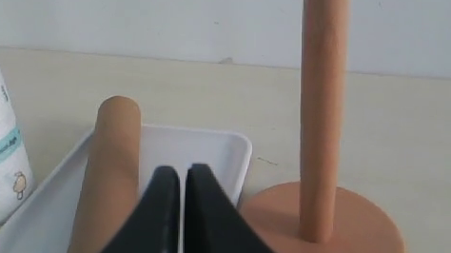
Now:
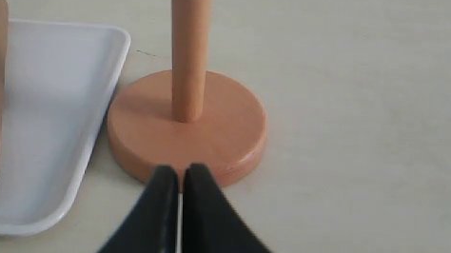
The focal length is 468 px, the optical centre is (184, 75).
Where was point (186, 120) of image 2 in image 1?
[315, 240]
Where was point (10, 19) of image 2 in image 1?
[142, 125]
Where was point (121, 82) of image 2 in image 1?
[245, 191]
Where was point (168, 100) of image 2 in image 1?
[296, 216]
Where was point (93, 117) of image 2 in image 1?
hidden
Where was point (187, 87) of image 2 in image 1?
[317, 206]
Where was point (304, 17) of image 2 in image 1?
[438, 128]
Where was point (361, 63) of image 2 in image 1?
out of view
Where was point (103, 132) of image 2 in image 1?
hidden
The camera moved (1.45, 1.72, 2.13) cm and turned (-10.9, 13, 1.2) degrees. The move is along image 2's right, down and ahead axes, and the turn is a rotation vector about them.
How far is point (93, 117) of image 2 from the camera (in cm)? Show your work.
Match in image 1: hidden, so can't triangulate
Estimated depth ≈ 39.3 cm
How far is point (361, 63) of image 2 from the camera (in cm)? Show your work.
Match in image 1: out of view, so can't triangulate
Estimated depth ≈ 47.7 cm
